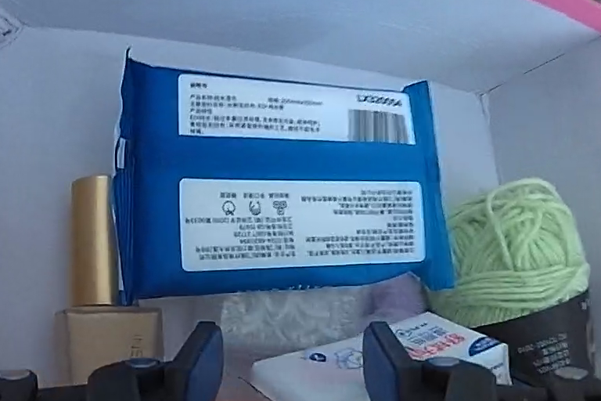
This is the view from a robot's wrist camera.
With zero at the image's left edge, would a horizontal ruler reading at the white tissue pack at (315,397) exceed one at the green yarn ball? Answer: No.
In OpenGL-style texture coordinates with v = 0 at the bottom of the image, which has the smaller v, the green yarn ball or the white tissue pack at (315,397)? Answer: The white tissue pack.
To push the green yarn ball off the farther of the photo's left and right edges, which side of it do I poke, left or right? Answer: Right.
